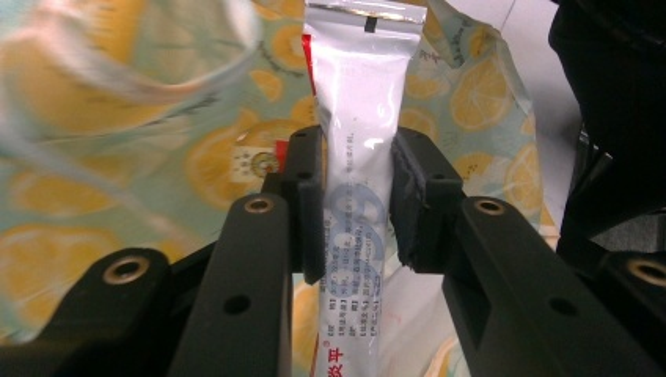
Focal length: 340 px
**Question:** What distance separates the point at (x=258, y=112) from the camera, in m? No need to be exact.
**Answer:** roughly 0.25 metres

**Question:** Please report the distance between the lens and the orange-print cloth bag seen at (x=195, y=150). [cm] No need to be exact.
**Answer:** roughly 23 centimetres

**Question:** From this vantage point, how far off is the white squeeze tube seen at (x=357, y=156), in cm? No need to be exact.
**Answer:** roughly 10 centimetres

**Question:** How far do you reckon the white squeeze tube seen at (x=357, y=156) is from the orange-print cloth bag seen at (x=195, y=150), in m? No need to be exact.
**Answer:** roughly 0.16 metres

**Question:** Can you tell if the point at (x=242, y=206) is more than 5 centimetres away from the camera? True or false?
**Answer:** true

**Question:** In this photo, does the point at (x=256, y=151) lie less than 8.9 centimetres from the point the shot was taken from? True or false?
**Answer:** false

